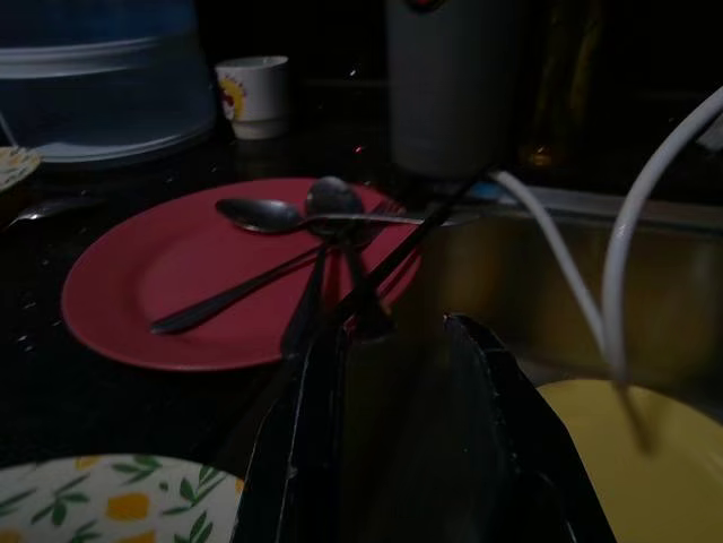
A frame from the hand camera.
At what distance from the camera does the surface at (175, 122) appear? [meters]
0.492 metres
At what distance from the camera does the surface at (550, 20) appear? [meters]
0.350 metres
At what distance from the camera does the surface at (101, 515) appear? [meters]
0.155 metres
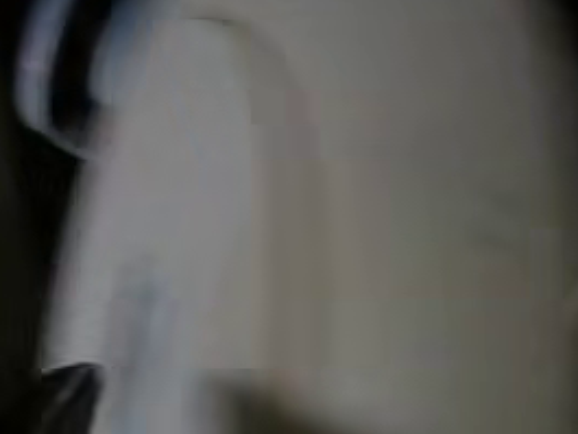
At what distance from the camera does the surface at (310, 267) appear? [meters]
0.109 metres
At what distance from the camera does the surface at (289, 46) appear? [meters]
0.132 metres
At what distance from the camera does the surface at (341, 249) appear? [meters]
0.105 metres
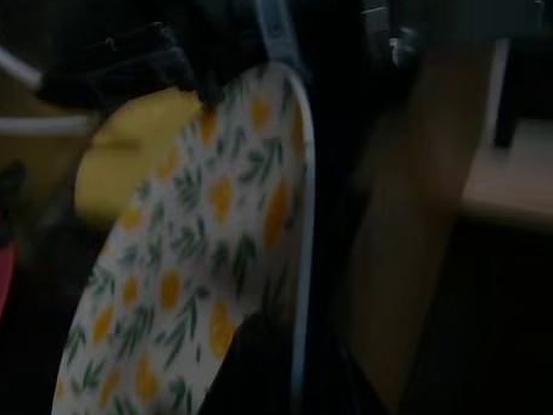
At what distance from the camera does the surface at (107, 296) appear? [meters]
0.195 metres
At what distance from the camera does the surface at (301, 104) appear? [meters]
0.132 metres
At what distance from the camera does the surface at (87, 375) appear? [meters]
0.190 metres
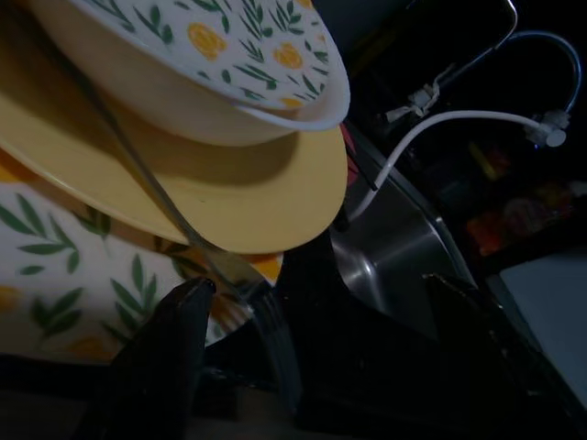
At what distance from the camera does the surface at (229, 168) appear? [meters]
0.174 metres
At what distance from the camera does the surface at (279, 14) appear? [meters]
0.184 metres
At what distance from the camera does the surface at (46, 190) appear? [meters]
0.116 metres
